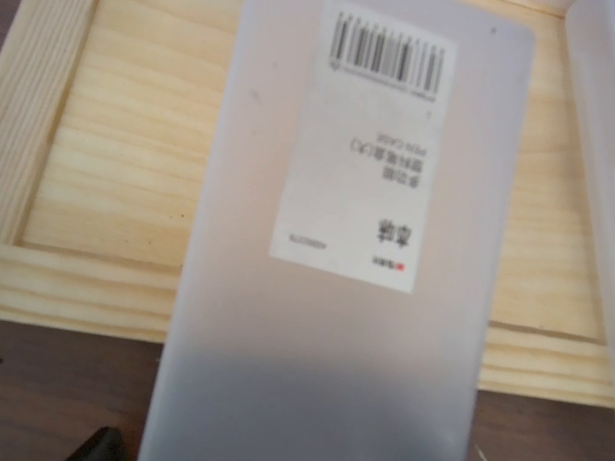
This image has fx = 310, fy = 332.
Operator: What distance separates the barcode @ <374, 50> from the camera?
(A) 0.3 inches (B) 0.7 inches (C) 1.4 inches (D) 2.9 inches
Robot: D
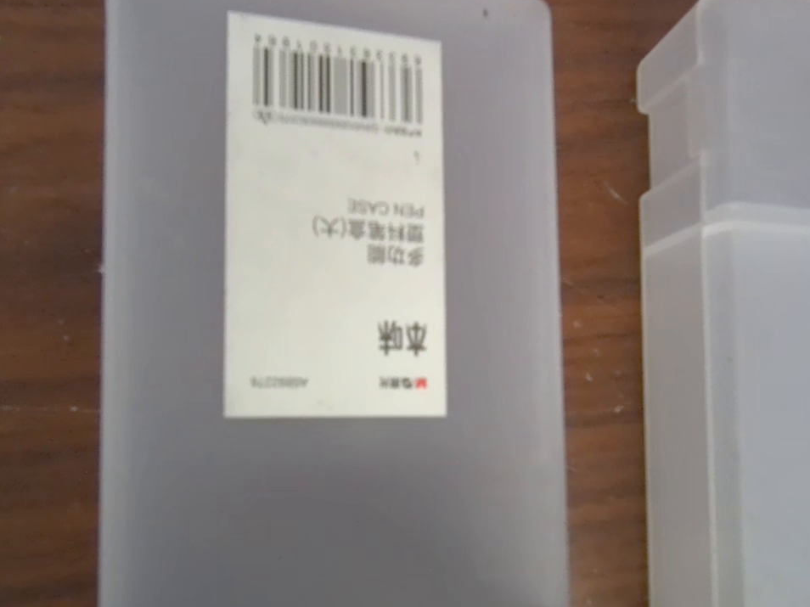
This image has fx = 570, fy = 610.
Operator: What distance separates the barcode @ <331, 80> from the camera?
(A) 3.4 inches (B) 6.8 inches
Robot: A
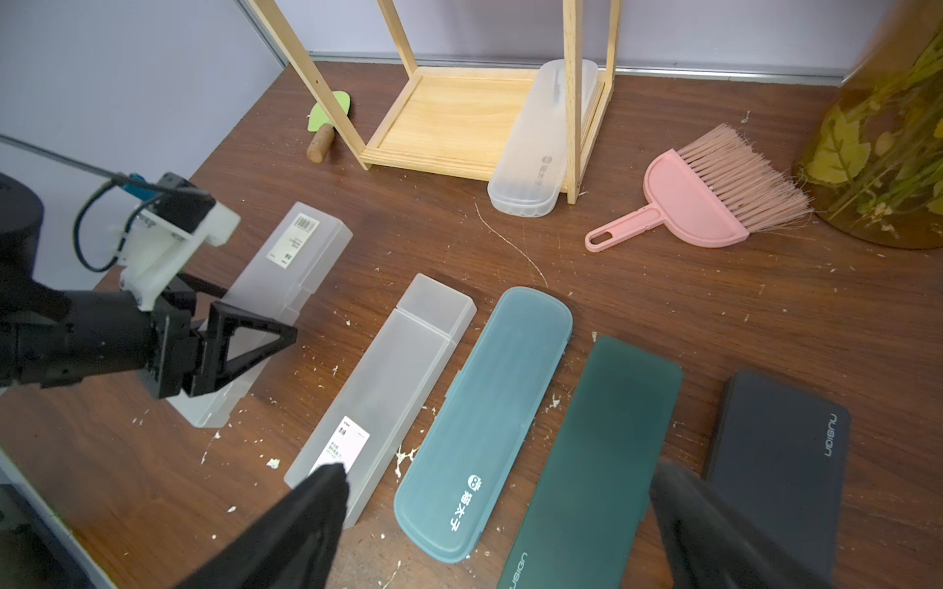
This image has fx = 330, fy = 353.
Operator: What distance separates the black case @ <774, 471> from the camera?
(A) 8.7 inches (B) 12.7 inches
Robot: A
